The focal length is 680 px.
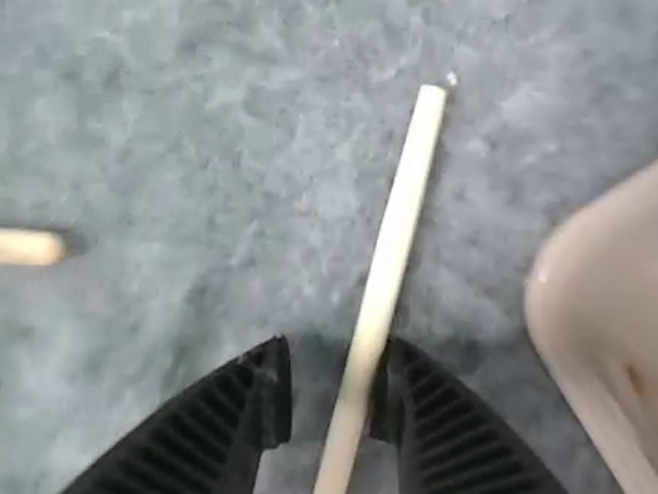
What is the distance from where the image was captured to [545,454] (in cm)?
15.4

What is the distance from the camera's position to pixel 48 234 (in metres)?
0.140

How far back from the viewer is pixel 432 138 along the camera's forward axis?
14.1cm

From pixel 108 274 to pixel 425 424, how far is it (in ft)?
0.245

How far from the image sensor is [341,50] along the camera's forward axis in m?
0.144

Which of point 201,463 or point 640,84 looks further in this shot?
point 640,84

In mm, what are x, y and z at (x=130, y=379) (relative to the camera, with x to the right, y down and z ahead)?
(-42, 28, 145)

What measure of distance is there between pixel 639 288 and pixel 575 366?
28 millimetres

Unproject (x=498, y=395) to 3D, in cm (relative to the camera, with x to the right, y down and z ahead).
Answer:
(3.8, 3.3, 15.1)

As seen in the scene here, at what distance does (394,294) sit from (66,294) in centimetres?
6.9

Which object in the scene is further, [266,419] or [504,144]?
[504,144]

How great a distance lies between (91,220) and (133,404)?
40 millimetres

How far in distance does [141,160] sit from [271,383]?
0.056m

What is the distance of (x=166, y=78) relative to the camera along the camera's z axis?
0.142 m

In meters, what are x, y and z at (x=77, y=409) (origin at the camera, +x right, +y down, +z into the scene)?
(-0.054, 0.035, 0.145)

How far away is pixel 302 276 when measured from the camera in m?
0.145

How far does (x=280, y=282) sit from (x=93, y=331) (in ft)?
0.134

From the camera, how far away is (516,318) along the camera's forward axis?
150mm

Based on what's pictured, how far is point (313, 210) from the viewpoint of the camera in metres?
0.144

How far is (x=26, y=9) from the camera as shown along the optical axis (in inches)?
5.49
